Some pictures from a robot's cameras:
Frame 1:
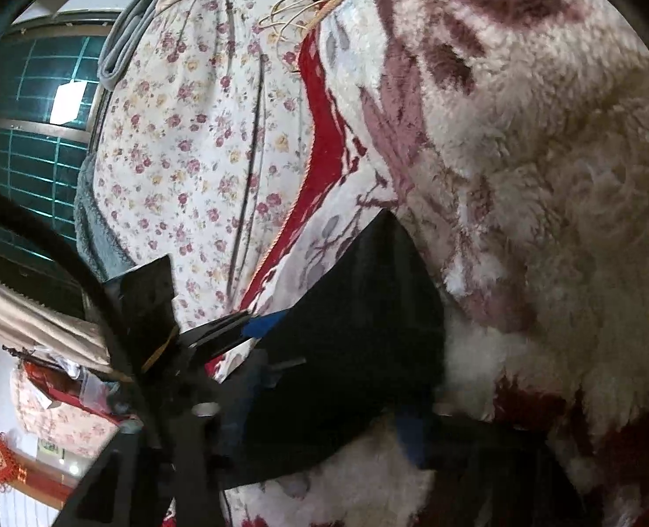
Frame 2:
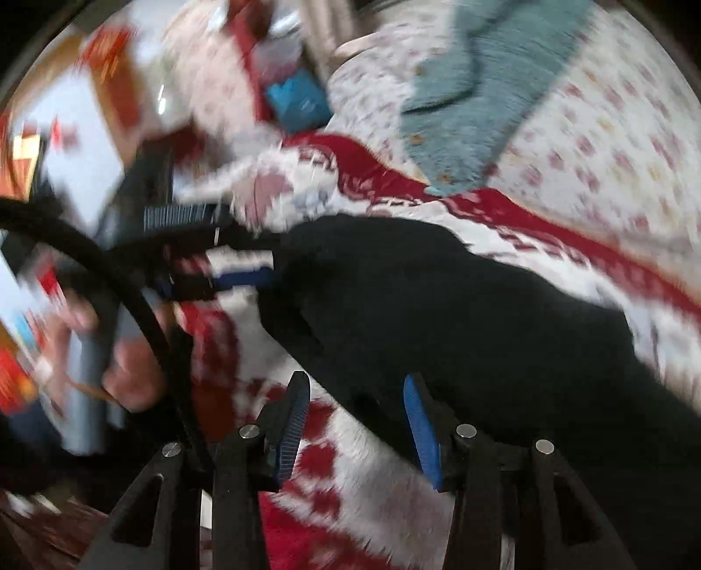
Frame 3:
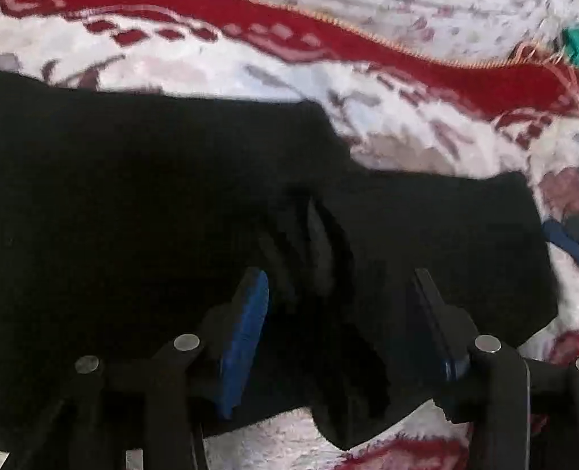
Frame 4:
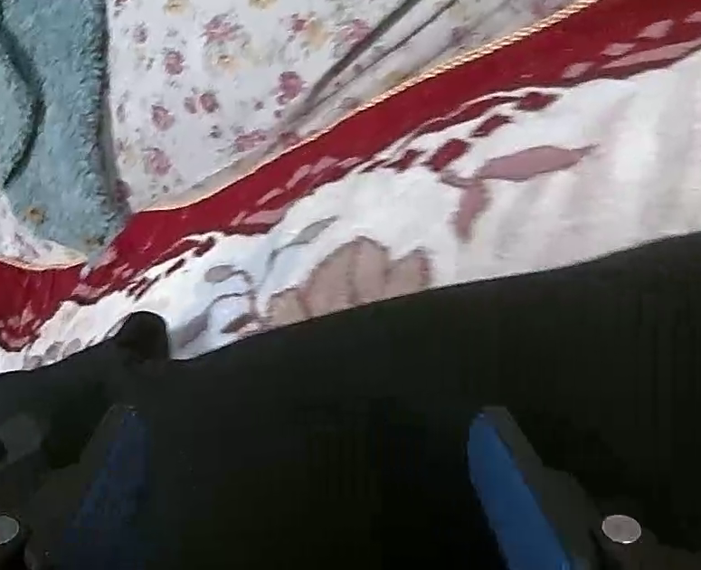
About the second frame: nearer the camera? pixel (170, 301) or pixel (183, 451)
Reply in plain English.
Should be pixel (183, 451).

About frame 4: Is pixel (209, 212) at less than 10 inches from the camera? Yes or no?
No

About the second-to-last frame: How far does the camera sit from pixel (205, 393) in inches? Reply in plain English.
2.8 inches.

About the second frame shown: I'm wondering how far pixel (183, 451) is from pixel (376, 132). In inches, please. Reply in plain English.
I'd say 28.3 inches.

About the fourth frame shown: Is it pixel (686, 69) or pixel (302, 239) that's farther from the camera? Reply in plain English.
It would be pixel (302, 239).

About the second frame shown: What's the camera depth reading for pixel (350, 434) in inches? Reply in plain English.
About 5.9 inches.

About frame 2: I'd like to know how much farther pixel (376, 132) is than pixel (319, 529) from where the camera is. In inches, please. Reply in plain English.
18.2 inches behind.

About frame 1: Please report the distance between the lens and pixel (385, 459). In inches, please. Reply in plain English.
The camera is 3.9 inches from pixel (385, 459).

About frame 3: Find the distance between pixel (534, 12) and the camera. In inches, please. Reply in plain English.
Somewhere near 17.0 inches.

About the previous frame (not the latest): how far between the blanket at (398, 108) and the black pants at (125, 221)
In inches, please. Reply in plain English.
Around 10.6 inches, point to point.

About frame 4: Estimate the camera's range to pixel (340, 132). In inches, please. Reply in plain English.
Roughly 17.3 inches.

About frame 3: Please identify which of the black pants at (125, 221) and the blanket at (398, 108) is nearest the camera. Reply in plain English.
That would be the black pants.

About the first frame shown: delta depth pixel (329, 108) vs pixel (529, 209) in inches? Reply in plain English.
About 9.0 inches.

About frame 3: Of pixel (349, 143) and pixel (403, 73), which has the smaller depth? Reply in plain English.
Pixel (349, 143) is closest.

